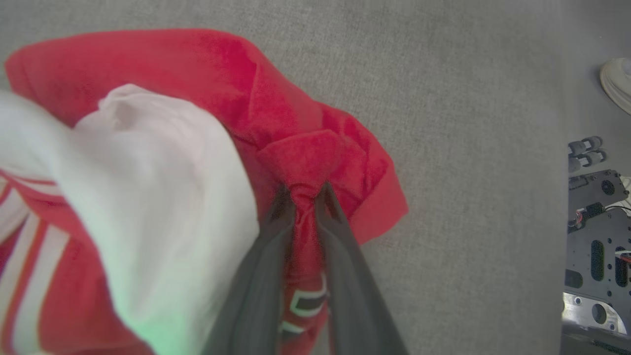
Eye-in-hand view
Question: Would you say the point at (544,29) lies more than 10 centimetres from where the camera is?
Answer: yes

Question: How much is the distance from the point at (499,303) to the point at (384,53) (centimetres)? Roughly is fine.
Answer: 16 centimetres

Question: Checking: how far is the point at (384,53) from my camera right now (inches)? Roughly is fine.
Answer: 6 inches

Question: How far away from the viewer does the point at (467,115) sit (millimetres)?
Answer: 154 millimetres

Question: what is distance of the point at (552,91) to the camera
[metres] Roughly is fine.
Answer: 0.17 metres

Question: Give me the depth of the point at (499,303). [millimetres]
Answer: 127 millimetres

